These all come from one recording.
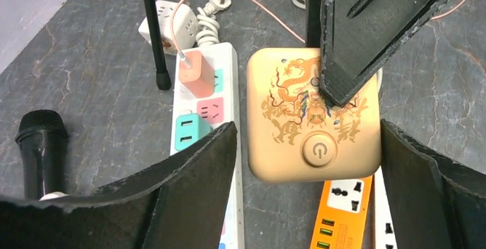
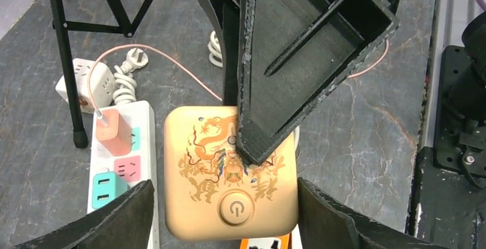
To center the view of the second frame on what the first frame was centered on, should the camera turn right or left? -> left
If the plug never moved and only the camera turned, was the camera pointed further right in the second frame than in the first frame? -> yes
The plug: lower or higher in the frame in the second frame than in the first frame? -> lower
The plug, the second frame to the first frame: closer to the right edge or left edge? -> right edge
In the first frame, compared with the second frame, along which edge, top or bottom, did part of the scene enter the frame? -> bottom
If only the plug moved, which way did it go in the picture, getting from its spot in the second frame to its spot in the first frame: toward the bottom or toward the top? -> toward the top
